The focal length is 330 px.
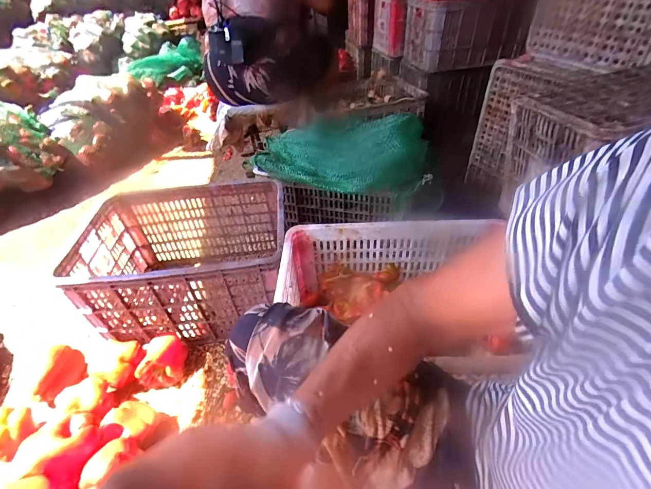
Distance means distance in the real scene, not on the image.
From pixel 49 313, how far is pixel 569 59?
1658 mm

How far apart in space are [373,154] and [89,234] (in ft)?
2.584

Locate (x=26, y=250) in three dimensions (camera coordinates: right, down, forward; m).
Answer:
(-1.163, 0.025, 1.298)

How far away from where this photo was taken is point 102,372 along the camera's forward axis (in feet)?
2.586

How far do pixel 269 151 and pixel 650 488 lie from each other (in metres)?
1.072

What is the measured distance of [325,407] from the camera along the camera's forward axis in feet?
0.911

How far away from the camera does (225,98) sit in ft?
4.750

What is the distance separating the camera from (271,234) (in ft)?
3.711

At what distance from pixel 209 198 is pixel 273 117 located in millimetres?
707

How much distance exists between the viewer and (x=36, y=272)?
4.051ft

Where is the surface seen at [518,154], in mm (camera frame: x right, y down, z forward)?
(457, -214, 790)

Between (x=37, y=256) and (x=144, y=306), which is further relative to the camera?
(x=37, y=256)

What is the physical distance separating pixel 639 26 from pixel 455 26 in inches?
38.22

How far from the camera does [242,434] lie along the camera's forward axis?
0.242 m

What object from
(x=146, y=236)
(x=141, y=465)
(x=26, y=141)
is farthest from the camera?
(x=26, y=141)

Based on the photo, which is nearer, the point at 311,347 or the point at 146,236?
the point at 311,347

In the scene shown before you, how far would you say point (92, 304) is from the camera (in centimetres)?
77.5

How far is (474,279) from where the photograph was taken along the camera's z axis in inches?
11.78

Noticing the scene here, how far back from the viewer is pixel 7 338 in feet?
3.113

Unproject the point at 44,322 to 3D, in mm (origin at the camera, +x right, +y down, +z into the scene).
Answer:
(-825, 230, 980)

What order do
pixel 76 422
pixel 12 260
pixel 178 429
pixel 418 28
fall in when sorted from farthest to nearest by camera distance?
pixel 418 28 > pixel 12 260 > pixel 178 429 > pixel 76 422

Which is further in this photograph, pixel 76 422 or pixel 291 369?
pixel 76 422

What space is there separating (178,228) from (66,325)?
410 mm
